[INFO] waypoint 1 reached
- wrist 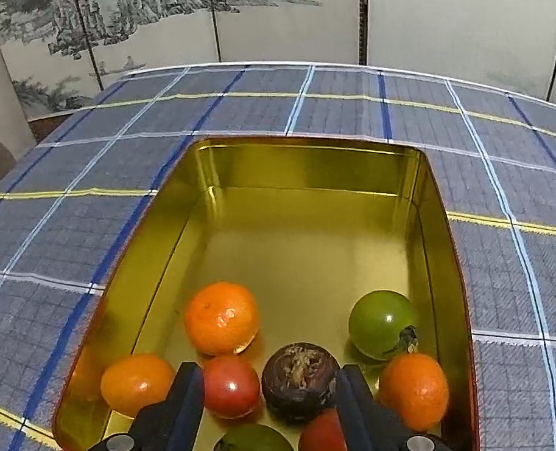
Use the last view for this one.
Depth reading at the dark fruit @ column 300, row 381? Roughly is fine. 16 centimetres
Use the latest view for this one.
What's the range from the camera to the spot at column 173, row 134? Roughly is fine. 40 centimetres
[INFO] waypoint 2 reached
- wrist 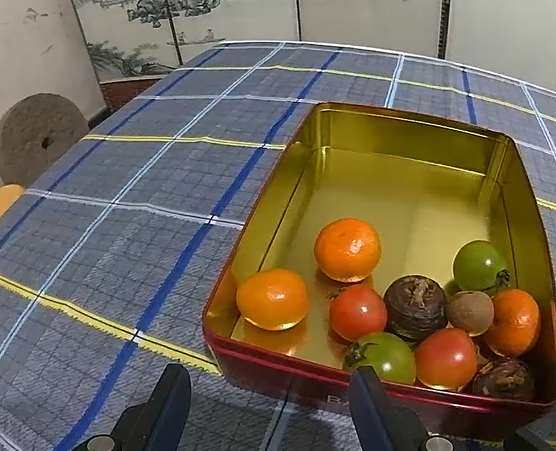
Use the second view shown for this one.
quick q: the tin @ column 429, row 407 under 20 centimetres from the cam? yep
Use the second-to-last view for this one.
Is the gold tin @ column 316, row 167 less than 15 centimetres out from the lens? nope
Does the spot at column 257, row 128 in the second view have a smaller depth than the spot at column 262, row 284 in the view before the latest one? nope
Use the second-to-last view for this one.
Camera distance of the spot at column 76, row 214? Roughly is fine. 31 centimetres
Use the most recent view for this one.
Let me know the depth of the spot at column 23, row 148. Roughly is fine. 124 centimetres
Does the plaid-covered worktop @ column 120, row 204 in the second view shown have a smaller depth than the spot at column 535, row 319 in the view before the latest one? nope
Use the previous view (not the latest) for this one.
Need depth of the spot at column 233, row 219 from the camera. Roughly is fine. 28 centimetres
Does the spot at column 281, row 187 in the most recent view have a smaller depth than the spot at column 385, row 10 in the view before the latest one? yep
